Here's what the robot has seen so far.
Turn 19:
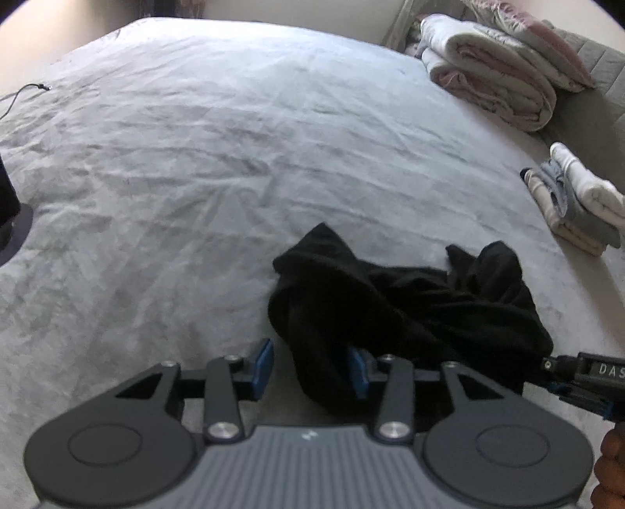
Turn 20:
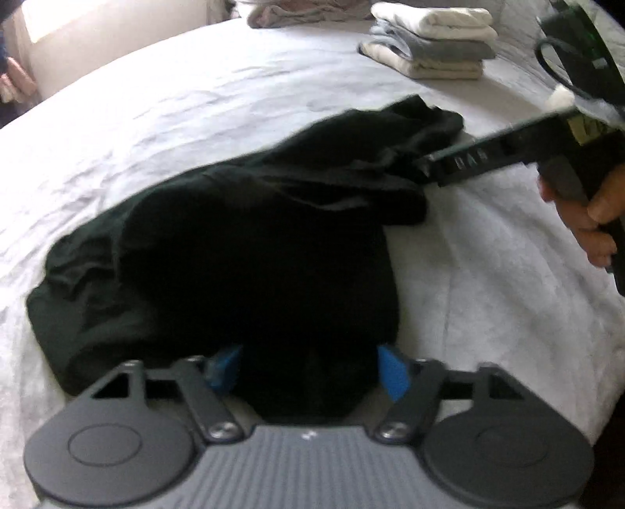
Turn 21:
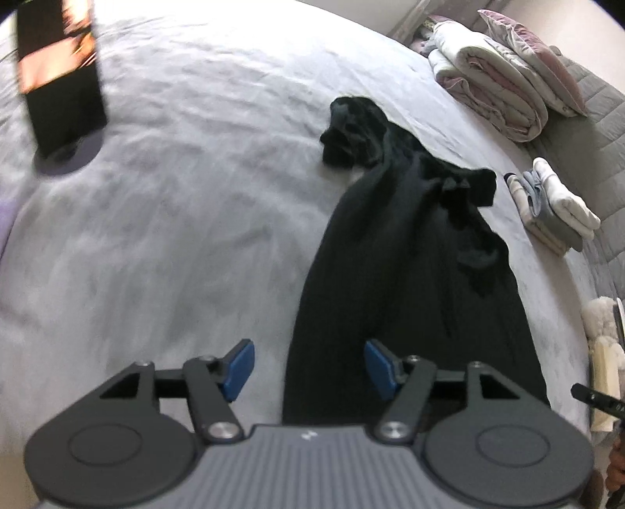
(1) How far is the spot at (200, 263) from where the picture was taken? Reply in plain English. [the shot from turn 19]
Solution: Approximately 0.20 meters.
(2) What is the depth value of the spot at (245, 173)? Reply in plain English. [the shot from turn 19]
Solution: Its depth is about 0.28 meters.
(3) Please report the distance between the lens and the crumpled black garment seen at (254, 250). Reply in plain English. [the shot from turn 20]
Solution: Roughly 0.14 meters from the viewpoint.
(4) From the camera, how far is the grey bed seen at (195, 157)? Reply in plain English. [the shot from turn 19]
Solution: About 0.28 meters.
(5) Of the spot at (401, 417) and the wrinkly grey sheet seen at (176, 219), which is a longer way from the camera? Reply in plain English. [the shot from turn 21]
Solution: The wrinkly grey sheet seen at (176, 219) is deeper.
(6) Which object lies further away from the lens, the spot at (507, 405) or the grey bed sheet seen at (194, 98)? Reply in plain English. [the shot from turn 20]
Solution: Farther: the grey bed sheet seen at (194, 98)
